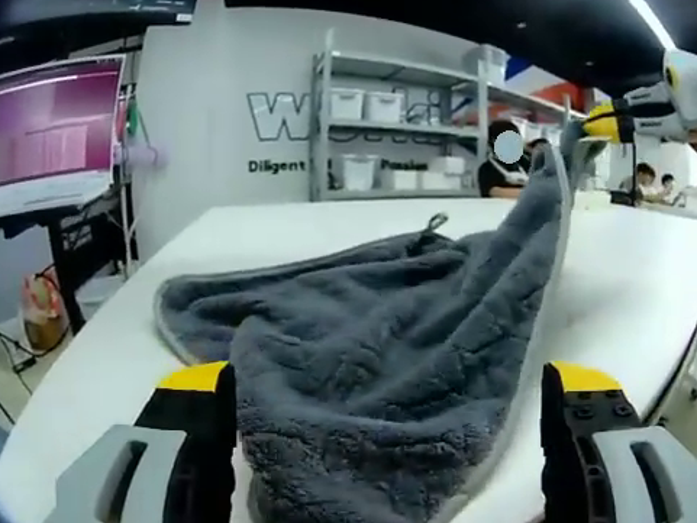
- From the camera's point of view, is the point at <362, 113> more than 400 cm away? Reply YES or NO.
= NO
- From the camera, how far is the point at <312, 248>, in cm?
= 52.1
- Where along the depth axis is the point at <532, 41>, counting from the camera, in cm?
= 251.2
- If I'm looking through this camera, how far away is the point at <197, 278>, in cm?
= 28.1
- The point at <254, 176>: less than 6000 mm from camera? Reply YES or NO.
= YES
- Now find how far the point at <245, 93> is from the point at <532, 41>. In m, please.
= 3.367
